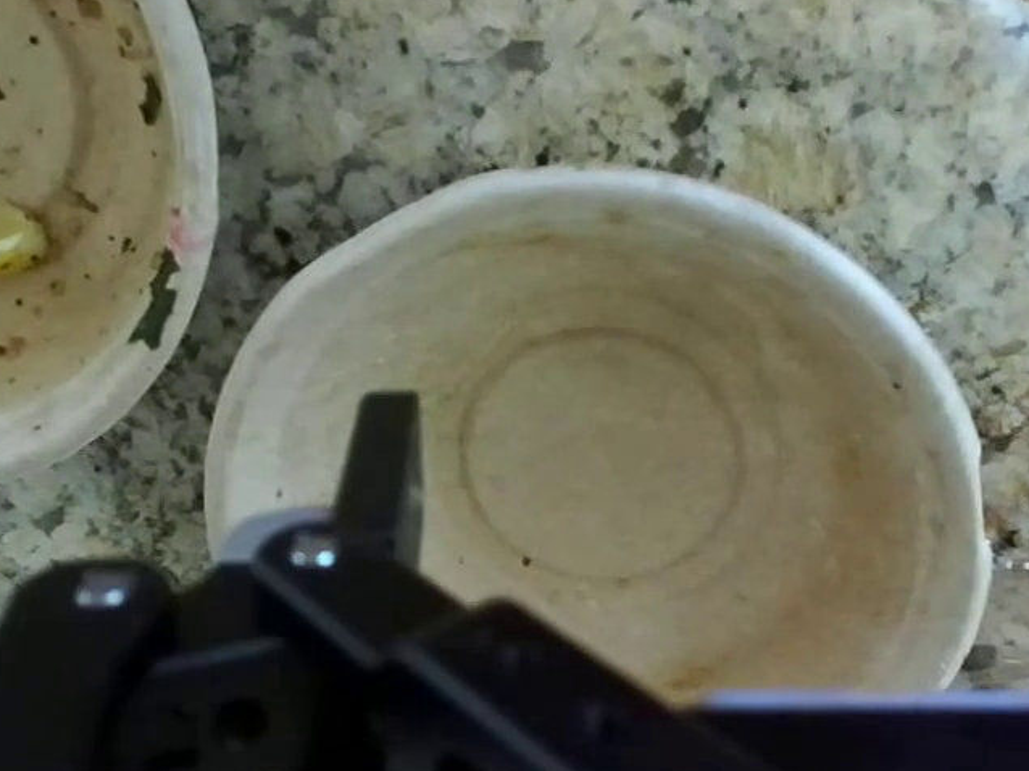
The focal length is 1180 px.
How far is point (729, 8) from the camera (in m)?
0.33
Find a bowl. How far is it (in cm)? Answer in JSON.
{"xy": [700, 434], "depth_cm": 35.9}
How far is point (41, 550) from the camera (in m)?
0.42
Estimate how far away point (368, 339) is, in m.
0.34
